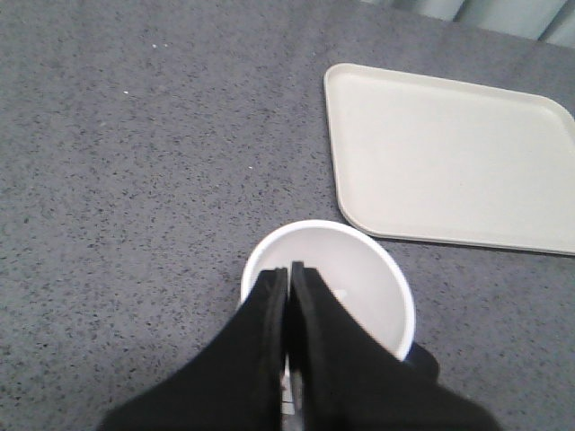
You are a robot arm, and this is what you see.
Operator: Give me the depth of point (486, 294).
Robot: 360 mm
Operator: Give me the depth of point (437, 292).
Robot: 350 mm
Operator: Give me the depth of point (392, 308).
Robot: 253 mm
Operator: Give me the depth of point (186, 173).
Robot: 360 mm
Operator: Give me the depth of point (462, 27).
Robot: 611 mm
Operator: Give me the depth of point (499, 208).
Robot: 417 mm
